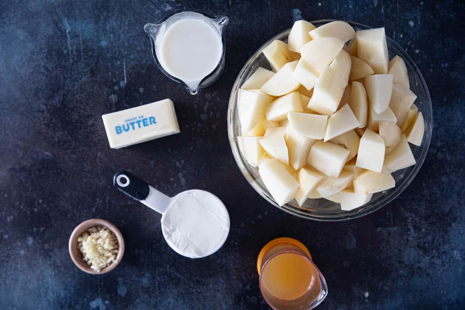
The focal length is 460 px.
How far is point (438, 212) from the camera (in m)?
0.548
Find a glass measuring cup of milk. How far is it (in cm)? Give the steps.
Pixel: (189, 48)
Edges: (165, 18), (216, 79)
Span in pixels = √((216 - 165)² + (79 - 18)²) = 80 px
Physical span ≈ 8.9 cm
Depth = focal length × physical span / span in pixels = 460 × 8.9 / 80 = 51.2 cm
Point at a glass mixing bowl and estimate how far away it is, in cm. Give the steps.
Pixel: (321, 203)
Edges: (229, 141), (430, 139)
Span in pixels = √((430 - 229)² + (141 - 139)²) = 201 px
Physical span ≈ 21.2 cm
Depth = focal length × physical span / span in pixels = 460 × 21.2 / 201 = 48.5 cm
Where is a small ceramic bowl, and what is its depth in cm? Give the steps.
Pixel: (78, 253)
Edges: (69, 253), (122, 236)
Span in pixels = √((122 - 69)² + (253 - 236)²) = 56 px
Physical span ≈ 6.5 cm
Depth = focal length × physical span / span in pixels = 460 × 6.5 / 56 = 53.4 cm
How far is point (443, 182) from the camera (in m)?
0.546
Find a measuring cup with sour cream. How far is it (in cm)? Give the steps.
Pixel: (183, 216)
Edges: (114, 174), (224, 240)
Span in pixels = √((224 - 114)² + (240 - 174)²) = 128 px
Physical span ≈ 14.8 cm
Depth = focal length × physical span / span in pixels = 460 × 14.8 / 128 = 53.2 cm
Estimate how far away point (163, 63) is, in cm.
50.9
